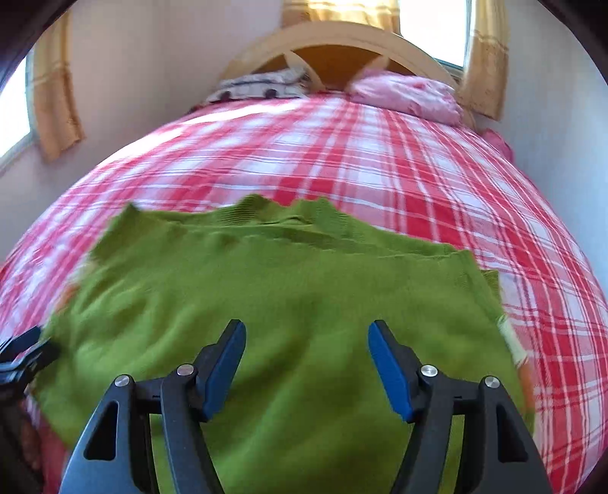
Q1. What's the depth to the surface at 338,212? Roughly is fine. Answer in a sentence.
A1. The surface at 338,212 has a depth from the camera of 23 centimetres.

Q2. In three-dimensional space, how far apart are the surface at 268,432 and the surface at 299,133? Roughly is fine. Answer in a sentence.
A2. From the surface at 268,432 to the surface at 299,133 it is 56 centimetres.

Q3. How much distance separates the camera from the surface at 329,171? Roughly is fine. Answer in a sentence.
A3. From the lens, the surface at 329,171 is about 34 centimetres away.

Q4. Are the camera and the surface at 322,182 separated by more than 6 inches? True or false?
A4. True

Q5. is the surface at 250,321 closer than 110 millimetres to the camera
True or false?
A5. False

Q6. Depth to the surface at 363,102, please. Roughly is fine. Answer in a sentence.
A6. In this image, the depth of the surface at 363,102 is roughly 89 centimetres.

